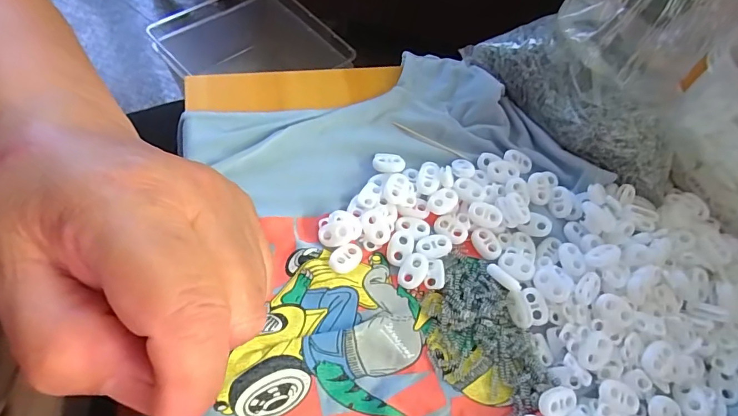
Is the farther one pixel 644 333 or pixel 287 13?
pixel 287 13

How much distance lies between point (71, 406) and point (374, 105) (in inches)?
11.01

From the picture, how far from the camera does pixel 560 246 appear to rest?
0.28 m

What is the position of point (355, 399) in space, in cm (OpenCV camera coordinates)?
(-0.7, 10.0, 22.3)

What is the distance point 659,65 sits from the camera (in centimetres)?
26.6

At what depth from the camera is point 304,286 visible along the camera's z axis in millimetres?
246

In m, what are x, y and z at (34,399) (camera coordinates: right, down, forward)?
(-0.187, 0.107, 0.238)

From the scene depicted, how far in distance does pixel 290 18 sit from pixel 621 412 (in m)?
0.99

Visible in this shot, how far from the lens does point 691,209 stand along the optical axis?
297mm

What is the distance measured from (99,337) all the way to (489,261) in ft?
0.70

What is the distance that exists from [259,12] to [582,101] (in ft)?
2.98

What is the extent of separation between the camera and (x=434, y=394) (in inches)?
8.98

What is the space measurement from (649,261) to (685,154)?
10.9 cm

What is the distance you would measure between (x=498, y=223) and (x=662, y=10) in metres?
0.16

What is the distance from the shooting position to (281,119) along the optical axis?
29.8 cm

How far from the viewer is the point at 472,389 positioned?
23.2cm

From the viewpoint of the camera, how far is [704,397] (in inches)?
9.35

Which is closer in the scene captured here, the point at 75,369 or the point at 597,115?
the point at 75,369

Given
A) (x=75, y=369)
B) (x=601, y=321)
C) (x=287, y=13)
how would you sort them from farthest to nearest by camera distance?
(x=287, y=13), (x=601, y=321), (x=75, y=369)

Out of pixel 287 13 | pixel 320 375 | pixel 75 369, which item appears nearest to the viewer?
pixel 75 369

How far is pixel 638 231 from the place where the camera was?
277 millimetres

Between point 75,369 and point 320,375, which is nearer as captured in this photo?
point 75,369

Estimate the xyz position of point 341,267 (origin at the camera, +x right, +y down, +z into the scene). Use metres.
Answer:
(-0.016, 0.035, 0.248)
